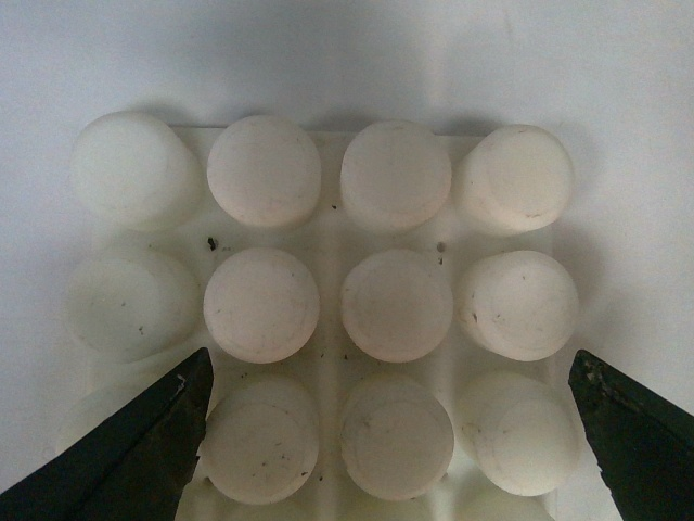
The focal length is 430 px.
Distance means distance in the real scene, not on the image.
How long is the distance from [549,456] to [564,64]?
118 millimetres

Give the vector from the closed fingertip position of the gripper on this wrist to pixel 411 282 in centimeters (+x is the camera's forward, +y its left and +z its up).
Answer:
(0.1, -0.7, 1.9)

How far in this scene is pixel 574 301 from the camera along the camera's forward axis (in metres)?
0.106

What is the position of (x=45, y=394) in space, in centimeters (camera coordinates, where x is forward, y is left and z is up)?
(11.6, 8.2, -3.5)

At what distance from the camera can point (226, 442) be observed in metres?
0.093

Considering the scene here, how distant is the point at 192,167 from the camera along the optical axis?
0.347ft

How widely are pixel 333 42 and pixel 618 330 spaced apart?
0.124 metres

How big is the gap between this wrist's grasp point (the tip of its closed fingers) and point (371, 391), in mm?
7

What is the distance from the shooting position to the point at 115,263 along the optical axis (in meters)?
0.097

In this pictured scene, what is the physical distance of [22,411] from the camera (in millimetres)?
116

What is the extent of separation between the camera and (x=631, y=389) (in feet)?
0.274

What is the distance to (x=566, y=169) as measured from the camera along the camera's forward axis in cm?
10.7

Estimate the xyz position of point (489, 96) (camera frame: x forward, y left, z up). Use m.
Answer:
(0.135, -0.045, 0.053)

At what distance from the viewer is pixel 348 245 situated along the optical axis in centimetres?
11.5

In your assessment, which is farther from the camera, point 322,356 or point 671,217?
point 671,217

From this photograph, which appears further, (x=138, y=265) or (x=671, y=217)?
(x=671, y=217)

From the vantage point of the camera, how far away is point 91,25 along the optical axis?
0.126 m

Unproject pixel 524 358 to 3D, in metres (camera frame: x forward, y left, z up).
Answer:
(0.104, -0.043, -0.023)

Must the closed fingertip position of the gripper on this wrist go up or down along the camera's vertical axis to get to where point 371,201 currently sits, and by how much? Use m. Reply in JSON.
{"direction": "up", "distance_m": 0.038}

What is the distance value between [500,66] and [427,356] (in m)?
0.094

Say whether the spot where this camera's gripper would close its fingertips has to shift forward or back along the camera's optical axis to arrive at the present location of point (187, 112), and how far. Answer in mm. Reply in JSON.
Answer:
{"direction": "forward", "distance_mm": 26}

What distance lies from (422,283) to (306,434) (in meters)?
0.043
